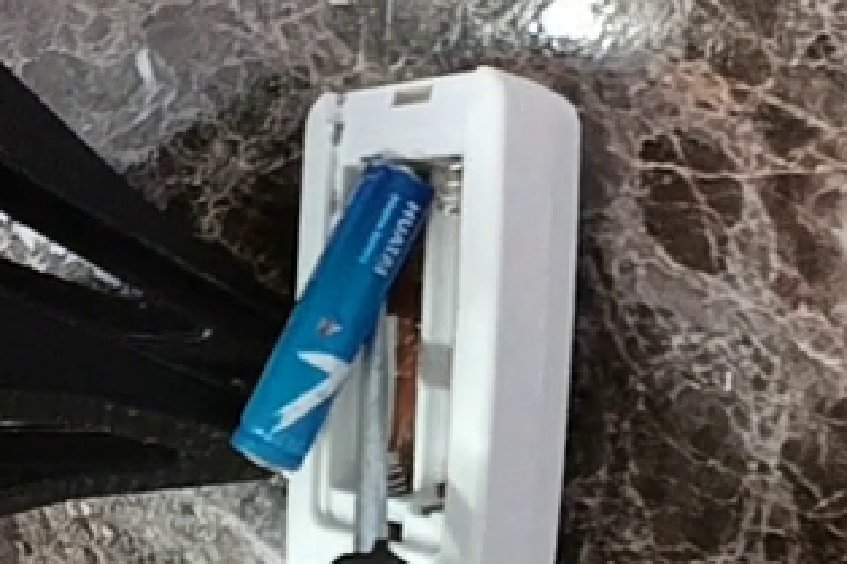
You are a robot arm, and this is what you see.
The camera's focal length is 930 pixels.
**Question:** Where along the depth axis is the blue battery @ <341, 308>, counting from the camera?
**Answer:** 118mm

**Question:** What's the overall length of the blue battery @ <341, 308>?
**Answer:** 43mm

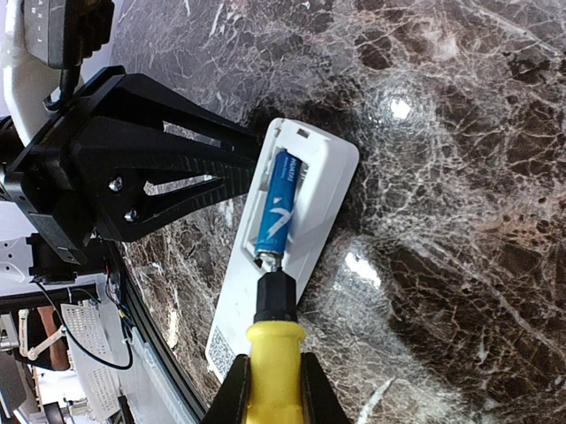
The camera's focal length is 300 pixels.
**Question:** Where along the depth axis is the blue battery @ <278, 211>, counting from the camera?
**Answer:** 106mm

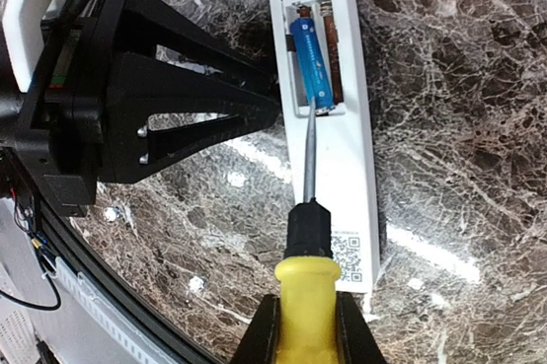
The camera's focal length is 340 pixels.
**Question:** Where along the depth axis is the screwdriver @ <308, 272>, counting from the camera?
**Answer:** 82mm

